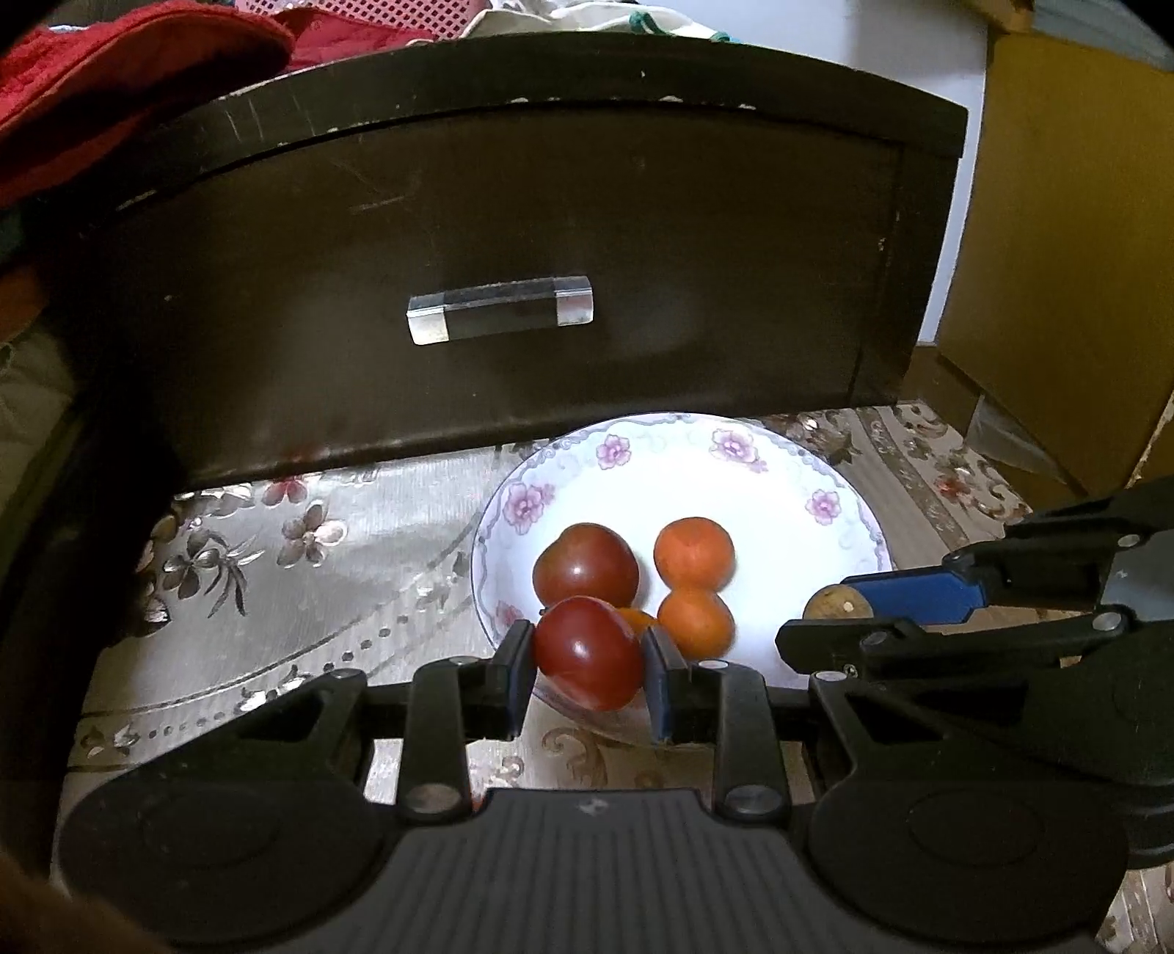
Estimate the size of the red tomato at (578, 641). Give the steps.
Actual size ≈ 3.4 cm
Edge pixels: (547, 610), (634, 696)
Size in pixels = √((634 - 547)² + (696 - 610)²) = 122 px
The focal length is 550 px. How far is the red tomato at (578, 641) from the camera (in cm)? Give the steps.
Depth = focal length × actual size / size in pixels = 550 × 3.4 / 122 = 15.3 cm
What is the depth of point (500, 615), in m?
0.21
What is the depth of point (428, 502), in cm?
29.0
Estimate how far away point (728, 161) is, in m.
0.23
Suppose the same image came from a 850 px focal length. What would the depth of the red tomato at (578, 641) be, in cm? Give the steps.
Depth = focal length × actual size / size in pixels = 850 × 3.4 / 122 = 23.7 cm
